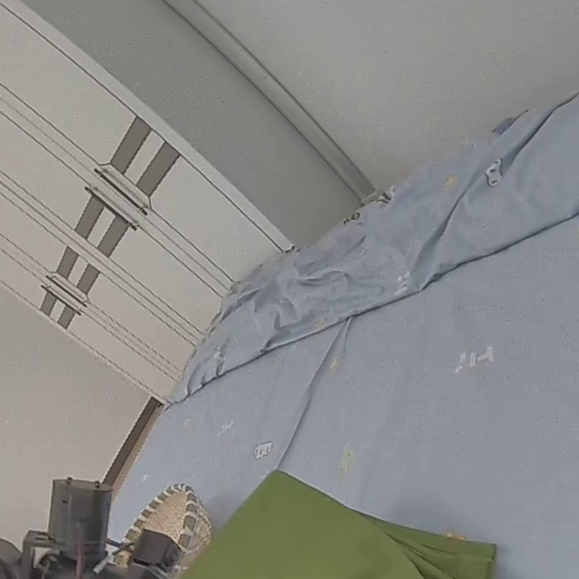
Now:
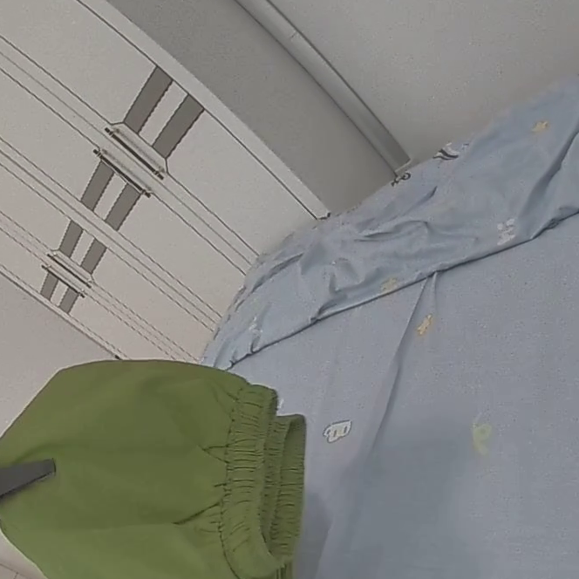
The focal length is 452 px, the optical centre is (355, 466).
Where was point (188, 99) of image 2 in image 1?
[166, 146]
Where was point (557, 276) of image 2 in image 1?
[427, 326]
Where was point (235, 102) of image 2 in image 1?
[209, 148]
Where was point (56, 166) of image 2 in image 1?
[51, 198]
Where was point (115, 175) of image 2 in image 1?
[105, 209]
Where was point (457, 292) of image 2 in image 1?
[361, 336]
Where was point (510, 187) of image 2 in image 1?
[408, 244]
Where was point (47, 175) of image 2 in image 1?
[44, 206]
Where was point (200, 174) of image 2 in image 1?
[179, 211]
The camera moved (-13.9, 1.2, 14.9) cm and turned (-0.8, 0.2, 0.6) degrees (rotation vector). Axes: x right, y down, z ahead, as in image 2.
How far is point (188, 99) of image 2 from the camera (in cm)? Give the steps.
In image 1: (166, 146)
Lens distortion: too large to triangulate
Depth ≈ 99.4 cm
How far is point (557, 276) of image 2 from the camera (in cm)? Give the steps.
In image 1: (427, 326)
Lens distortion: too large to triangulate
Depth ≈ 48.2 cm
